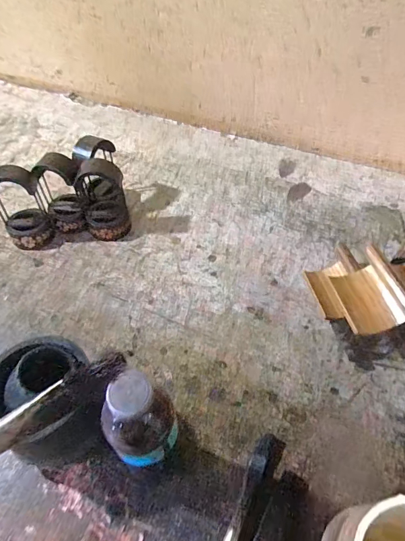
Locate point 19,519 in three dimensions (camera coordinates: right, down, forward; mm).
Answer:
(-181, 246, 361)

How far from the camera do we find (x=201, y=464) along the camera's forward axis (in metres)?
0.390

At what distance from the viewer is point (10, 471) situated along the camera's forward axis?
0.388m

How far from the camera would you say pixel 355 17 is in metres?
0.567

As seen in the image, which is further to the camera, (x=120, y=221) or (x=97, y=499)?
(x=120, y=221)

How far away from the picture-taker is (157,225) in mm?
638

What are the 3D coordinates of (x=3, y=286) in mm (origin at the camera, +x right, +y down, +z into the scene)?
(-300, 25, 562)

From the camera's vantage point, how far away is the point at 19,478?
1.262 ft

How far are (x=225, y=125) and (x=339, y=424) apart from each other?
613 mm

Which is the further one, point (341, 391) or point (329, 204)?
point (329, 204)

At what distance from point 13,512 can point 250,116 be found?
72.7 cm

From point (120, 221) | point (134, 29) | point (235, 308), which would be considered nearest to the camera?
point (235, 308)

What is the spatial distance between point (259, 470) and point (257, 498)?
2.7 centimetres

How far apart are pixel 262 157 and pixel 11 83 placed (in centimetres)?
73.6

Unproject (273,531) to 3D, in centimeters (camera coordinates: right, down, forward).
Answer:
(6.6, 24.3, 34.2)

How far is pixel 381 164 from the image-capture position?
0.691 metres

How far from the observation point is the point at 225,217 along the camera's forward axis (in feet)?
2.110

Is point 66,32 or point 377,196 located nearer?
point 377,196

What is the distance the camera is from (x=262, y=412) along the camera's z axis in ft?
1.398

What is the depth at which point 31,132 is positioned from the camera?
83.7cm

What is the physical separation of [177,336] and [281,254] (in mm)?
212

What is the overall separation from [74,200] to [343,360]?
0.480 metres

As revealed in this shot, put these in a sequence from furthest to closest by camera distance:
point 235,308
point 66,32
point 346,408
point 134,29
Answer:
1. point 66,32
2. point 134,29
3. point 235,308
4. point 346,408
